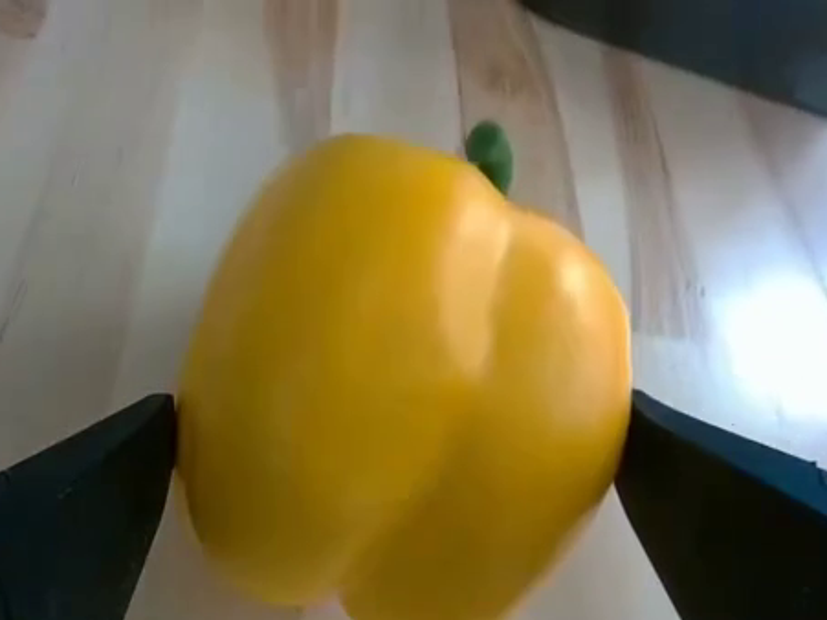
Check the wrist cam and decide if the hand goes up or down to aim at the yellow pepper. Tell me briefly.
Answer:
Up, as the camera sees it.
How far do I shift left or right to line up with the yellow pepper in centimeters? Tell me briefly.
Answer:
For the yellow pepper: 0.3 cm left.
